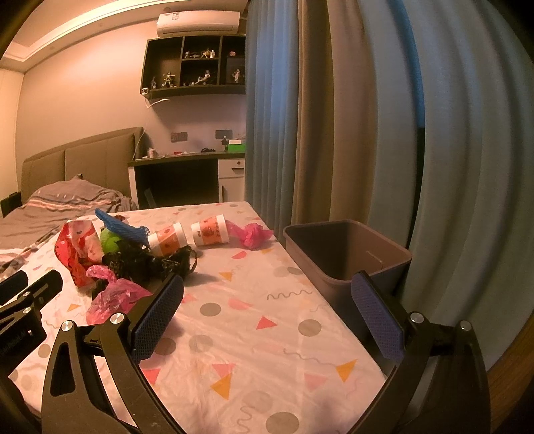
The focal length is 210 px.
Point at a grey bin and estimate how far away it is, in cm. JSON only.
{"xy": [329, 252], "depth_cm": 53.5}
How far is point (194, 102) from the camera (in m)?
1.719
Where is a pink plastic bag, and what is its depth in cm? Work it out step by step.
Pixel: (253, 235)
Edge pixels: (226, 224), (264, 241)
Apparent span = √((264 − 226)² + (241 − 224)²) = 42 px
True span ≈ 9.3 cm
Distance = focal length × true span / apparent span = 210 × 9.3 / 42 = 46.5 cm
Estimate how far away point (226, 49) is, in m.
1.424
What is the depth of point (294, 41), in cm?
54.2
